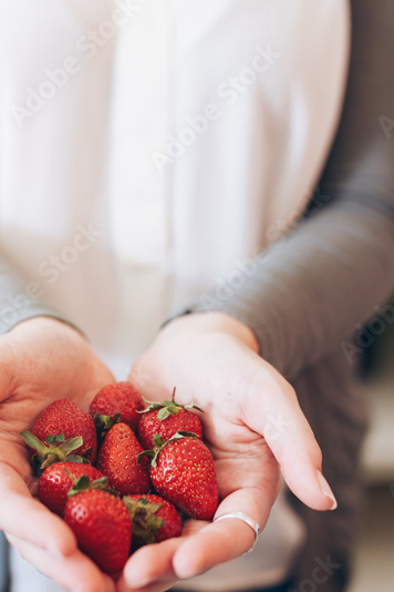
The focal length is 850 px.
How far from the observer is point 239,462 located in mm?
330

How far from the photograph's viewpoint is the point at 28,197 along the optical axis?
418 millimetres

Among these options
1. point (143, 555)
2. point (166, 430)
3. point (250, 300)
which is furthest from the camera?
point (250, 300)

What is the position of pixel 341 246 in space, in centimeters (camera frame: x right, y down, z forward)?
(8, -3, 45)

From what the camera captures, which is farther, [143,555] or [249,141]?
[249,141]

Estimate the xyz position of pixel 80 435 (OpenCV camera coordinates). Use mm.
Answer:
(-44, 53, 320)

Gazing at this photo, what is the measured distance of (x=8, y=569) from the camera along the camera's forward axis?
423 mm

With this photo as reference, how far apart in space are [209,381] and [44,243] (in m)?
0.13

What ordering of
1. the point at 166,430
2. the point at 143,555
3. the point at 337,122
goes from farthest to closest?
1. the point at 337,122
2. the point at 166,430
3. the point at 143,555

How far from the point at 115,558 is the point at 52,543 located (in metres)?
0.02

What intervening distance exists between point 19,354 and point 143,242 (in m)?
0.13

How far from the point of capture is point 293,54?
1.45 ft

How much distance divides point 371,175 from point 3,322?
0.24m

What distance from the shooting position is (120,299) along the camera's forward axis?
1.46 feet

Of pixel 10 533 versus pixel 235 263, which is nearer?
pixel 10 533

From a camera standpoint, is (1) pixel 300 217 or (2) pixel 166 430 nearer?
(2) pixel 166 430

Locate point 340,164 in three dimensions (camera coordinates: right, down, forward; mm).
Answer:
(81, -75, 488)

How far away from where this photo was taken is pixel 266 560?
0.52 m

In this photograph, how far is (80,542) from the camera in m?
0.29

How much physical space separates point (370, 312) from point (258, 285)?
9 centimetres

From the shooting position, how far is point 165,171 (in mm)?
433

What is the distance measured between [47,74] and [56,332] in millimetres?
135

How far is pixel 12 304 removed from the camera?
0.36m
